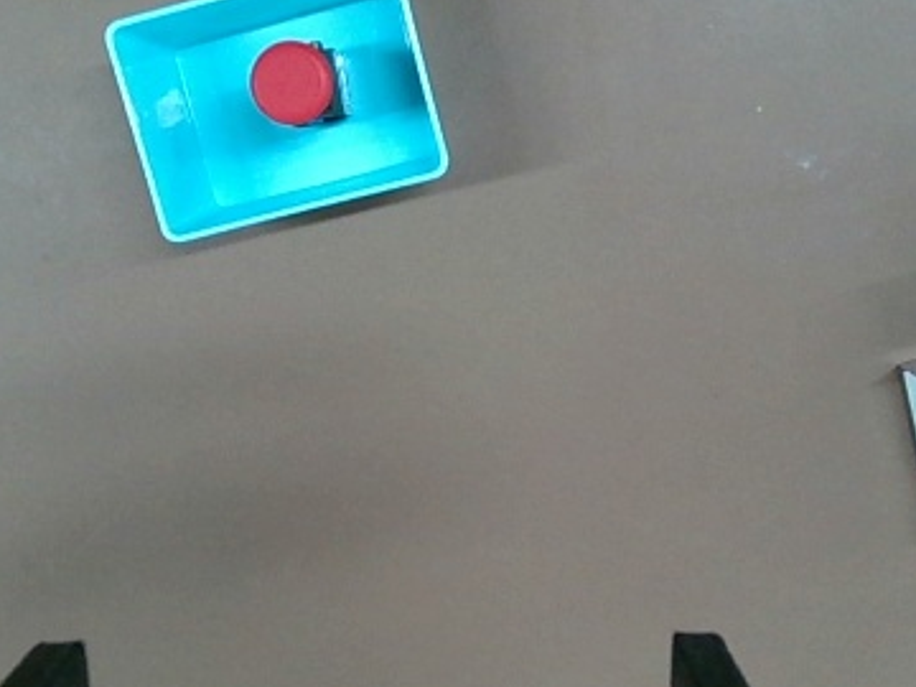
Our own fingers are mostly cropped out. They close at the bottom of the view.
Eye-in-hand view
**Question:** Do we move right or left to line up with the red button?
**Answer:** Left.

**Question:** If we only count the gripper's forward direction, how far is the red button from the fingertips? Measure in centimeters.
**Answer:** 30.2 cm.

